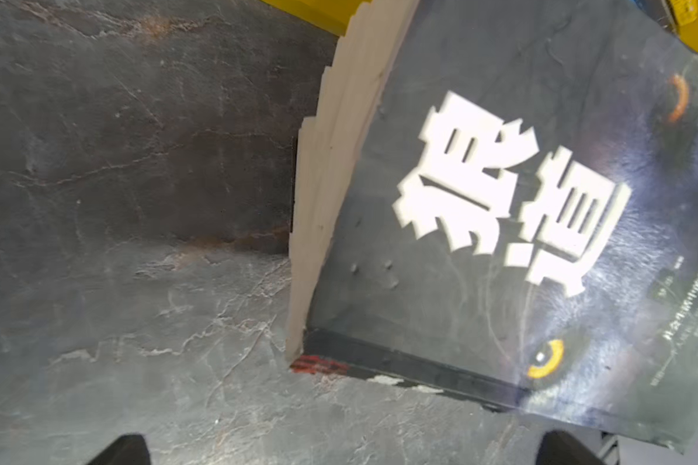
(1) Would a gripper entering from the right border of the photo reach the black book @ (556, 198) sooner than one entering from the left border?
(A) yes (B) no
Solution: A
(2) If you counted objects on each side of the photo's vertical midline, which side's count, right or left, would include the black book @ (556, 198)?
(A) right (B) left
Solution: A
